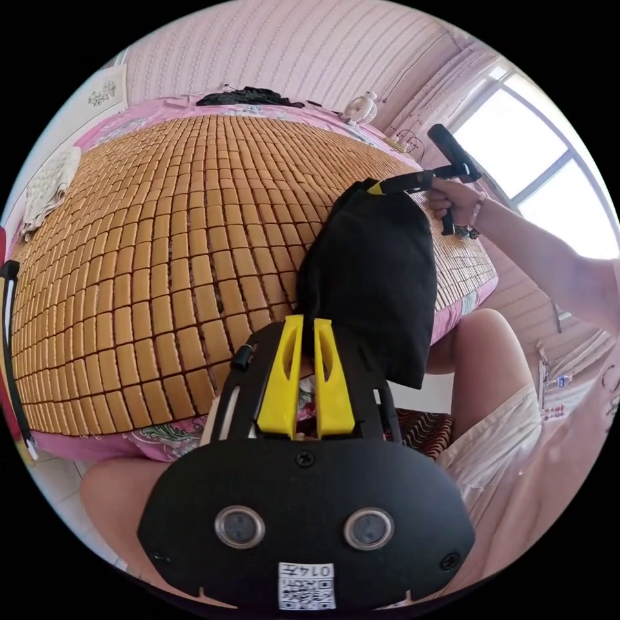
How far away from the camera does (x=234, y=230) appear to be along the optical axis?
8.97 inches

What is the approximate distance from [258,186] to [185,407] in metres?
0.356

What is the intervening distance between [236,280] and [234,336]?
69 mm

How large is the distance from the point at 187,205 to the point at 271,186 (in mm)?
157

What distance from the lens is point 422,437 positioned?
29.4cm

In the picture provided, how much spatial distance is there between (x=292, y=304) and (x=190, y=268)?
0.454 ft

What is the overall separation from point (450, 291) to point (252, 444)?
0.538 meters

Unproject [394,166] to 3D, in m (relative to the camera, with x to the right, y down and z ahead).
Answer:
(0.431, -0.784, 0.703)

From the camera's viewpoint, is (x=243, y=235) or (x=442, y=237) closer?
(x=243, y=235)

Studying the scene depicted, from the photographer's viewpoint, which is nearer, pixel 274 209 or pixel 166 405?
pixel 166 405

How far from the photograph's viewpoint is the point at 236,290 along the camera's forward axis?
0.663 feet

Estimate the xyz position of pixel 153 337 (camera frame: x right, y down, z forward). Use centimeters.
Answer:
(-17.4, 2.4, 15.3)

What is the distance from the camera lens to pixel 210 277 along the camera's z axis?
0.645 feet

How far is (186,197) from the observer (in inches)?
8.52

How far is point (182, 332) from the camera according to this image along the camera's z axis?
0.545 feet

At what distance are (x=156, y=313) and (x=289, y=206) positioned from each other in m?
0.262

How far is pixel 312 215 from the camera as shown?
0.295m

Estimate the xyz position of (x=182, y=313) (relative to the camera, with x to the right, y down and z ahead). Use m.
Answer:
(-0.144, -0.003, 0.172)

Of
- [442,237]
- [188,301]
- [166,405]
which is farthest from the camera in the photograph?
[442,237]

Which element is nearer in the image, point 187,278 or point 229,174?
point 187,278

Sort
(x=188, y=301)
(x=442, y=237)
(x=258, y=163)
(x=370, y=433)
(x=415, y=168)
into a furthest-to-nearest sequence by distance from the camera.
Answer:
(x=415, y=168), (x=442, y=237), (x=258, y=163), (x=188, y=301), (x=370, y=433)

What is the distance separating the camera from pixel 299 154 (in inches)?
15.36

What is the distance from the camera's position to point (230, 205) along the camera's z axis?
240 mm
